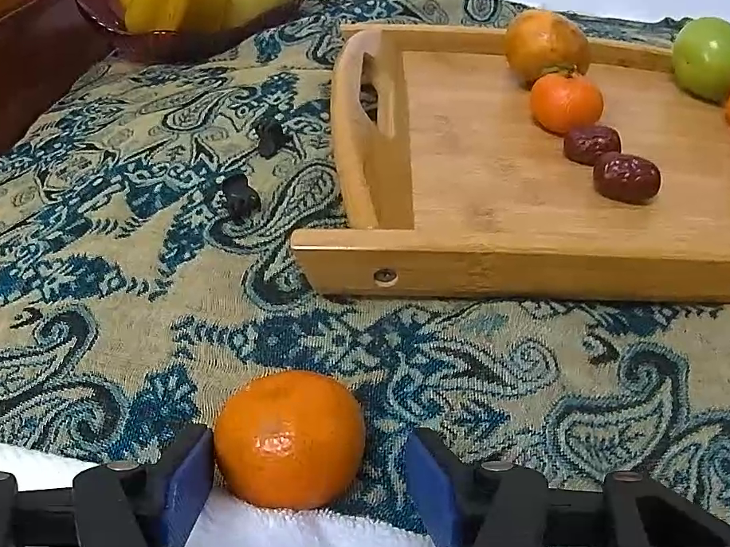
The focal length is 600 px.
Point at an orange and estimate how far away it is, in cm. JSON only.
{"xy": [292, 431], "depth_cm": 14.8}
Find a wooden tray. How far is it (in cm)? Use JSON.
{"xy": [460, 197], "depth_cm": 24.7}
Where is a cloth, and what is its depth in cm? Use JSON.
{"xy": [88, 309], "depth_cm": 23.1}
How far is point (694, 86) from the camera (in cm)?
32.1
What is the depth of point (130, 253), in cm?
25.3
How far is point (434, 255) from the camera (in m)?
0.196
